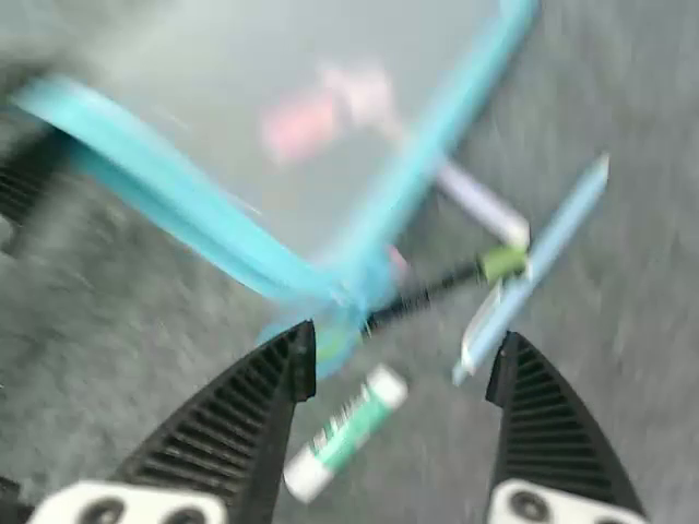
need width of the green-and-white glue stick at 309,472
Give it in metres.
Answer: 0.022
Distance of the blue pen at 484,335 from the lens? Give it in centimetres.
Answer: 27.2
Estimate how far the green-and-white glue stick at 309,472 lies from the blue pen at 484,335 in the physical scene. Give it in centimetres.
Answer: 12.4
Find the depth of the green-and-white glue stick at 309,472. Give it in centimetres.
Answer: 27.6
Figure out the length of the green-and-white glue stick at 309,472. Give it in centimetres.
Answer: 8.8
